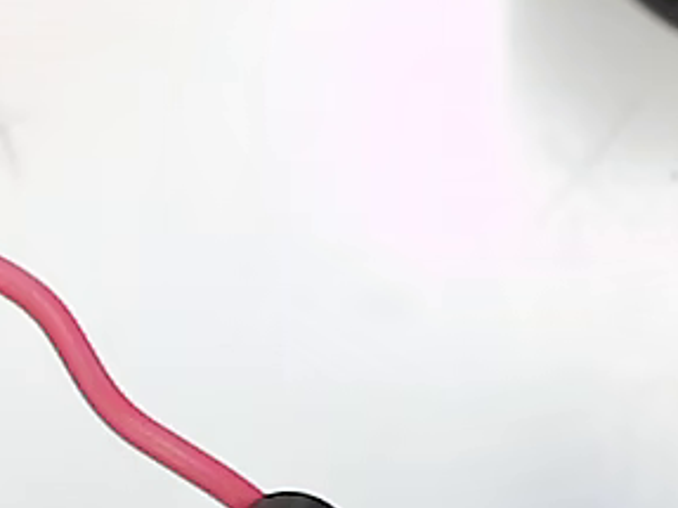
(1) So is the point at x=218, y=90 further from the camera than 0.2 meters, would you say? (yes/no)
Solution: yes
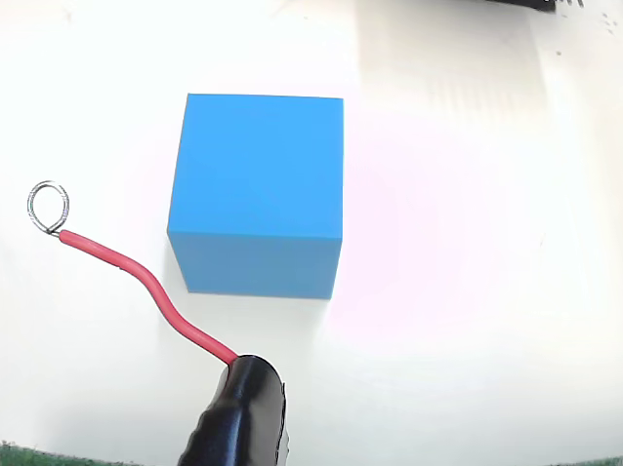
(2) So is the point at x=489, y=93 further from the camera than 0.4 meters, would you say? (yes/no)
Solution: no
